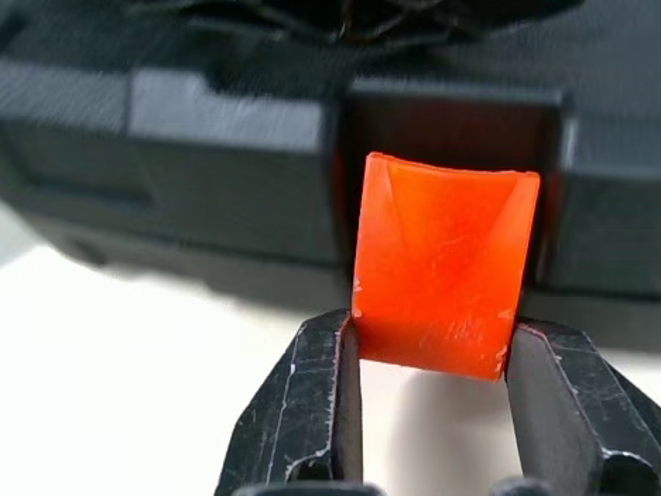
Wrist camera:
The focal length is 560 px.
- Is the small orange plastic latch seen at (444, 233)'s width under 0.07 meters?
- yep
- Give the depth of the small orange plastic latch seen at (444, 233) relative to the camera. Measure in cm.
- 9.6 centimeters
